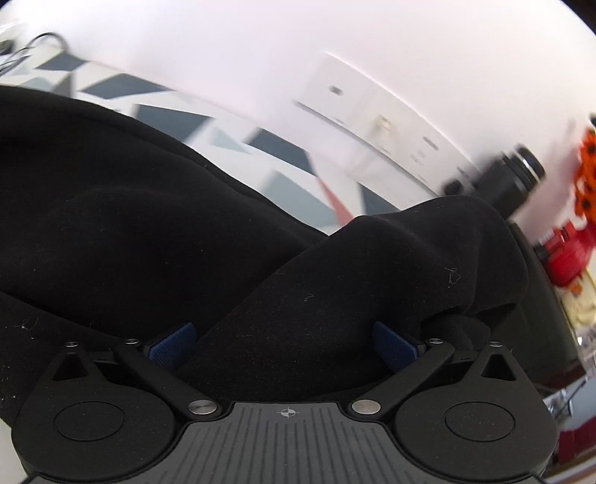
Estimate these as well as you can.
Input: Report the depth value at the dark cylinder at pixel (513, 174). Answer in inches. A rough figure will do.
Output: About 12 inches from the camera.
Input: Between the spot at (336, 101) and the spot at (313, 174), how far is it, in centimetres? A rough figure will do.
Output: The distance is about 12 centimetres.
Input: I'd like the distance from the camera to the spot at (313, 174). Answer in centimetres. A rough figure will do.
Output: 37 centimetres or so.
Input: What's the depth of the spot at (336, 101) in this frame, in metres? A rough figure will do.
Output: Depth: 0.35 metres.
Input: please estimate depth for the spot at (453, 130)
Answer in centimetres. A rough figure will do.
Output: 35 centimetres or so.
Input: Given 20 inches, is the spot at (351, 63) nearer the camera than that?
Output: Yes
